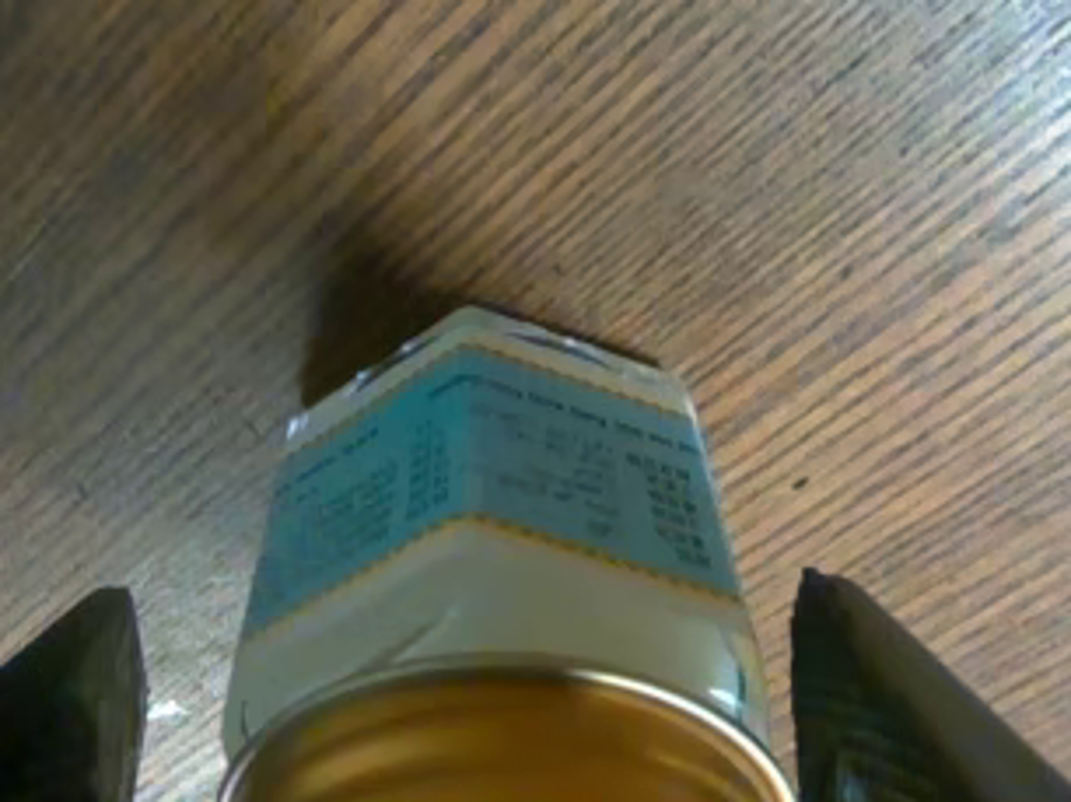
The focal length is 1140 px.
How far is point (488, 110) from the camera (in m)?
0.10
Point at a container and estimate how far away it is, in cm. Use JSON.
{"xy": [498, 698], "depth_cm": 6.7}
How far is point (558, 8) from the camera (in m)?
0.09
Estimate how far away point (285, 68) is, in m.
0.10
